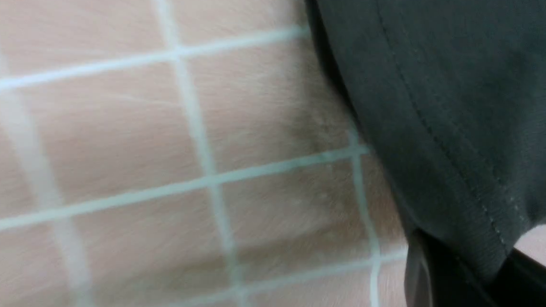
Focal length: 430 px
range to the spot at pixel (16, 149) = 5.3 inches
range to the spot at pixel (131, 181) = 5.6 inches
range to the spot at pixel (96, 66) = 5.1 inches
